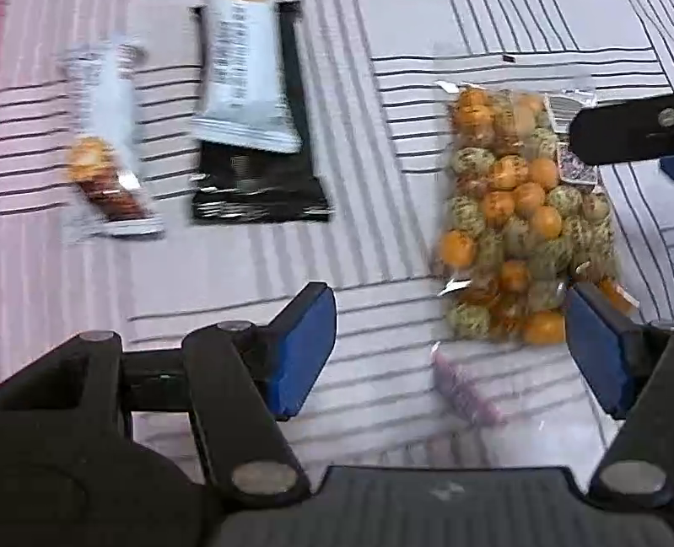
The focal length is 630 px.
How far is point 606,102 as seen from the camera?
0.33 meters

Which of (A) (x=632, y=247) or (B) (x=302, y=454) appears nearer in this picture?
(B) (x=302, y=454)

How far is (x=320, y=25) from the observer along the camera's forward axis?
1.054 ft

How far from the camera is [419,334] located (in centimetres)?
26.4

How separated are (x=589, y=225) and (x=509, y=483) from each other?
0.23 meters

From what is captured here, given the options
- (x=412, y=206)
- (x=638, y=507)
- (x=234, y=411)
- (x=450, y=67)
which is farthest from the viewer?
(x=450, y=67)

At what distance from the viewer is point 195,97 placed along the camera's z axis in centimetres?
28.9

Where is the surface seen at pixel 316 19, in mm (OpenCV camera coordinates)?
(-14, -136, 323)

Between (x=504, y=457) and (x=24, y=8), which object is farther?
(x=24, y=8)

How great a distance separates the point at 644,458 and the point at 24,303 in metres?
0.25

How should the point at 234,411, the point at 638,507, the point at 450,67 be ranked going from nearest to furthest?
1. the point at 638,507
2. the point at 234,411
3. the point at 450,67

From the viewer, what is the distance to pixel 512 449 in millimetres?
251

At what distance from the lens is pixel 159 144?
0.916 feet

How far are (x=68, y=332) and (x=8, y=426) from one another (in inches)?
7.42

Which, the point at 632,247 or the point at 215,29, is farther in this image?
the point at 632,247

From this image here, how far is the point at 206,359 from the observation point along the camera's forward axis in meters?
0.10

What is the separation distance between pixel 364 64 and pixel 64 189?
16.4 centimetres

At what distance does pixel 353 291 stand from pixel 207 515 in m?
0.21

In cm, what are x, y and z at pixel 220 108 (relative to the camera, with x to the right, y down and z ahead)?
(-4.8, -6.5, 24.7)

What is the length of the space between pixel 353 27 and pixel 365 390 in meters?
0.19

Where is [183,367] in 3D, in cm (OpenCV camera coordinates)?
(-2.4, 1.5, 9.7)

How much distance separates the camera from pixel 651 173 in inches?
12.33

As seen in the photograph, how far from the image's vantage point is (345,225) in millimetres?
277
